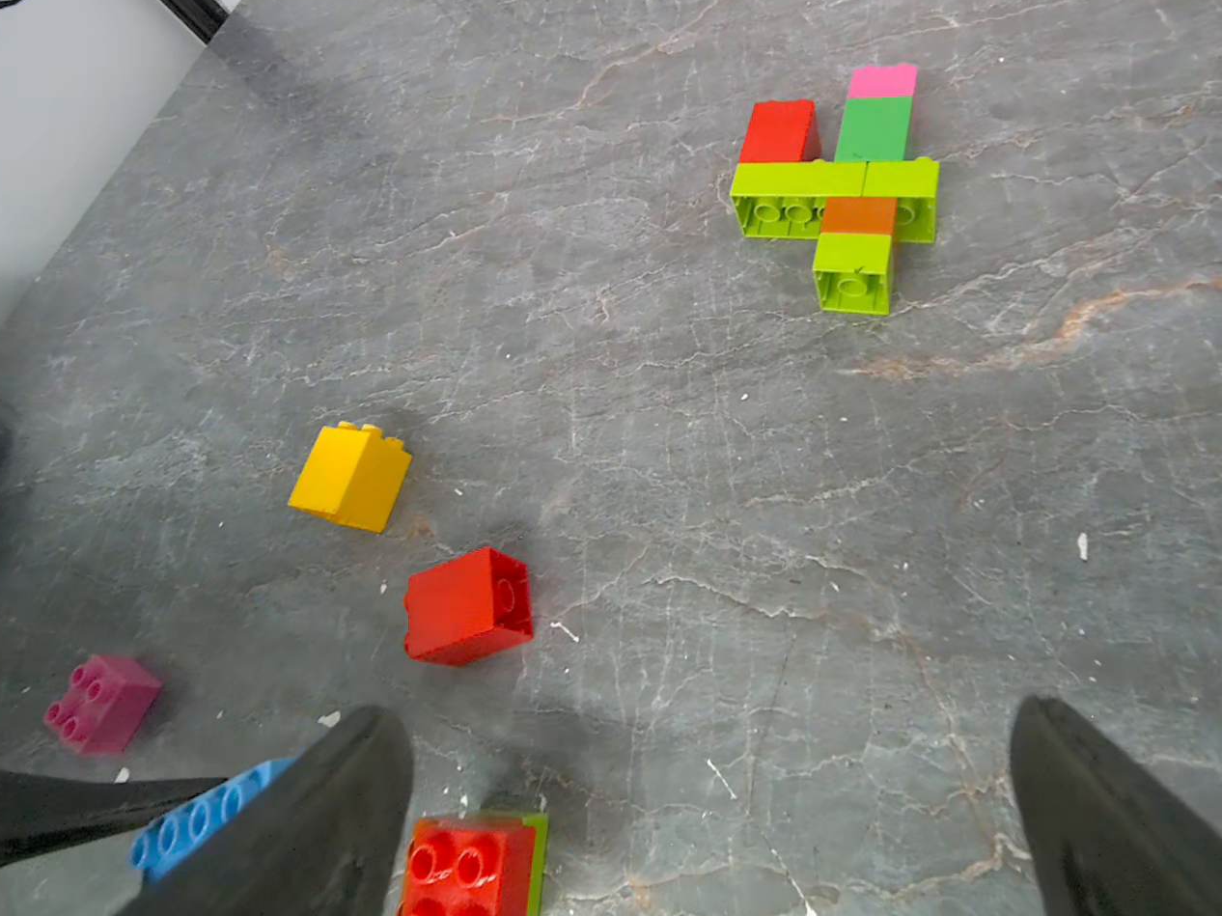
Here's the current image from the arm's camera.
object width the pink brick at (102, 703) - 0.038 m
distance camera to the pink brick at (102, 703) - 0.305 m
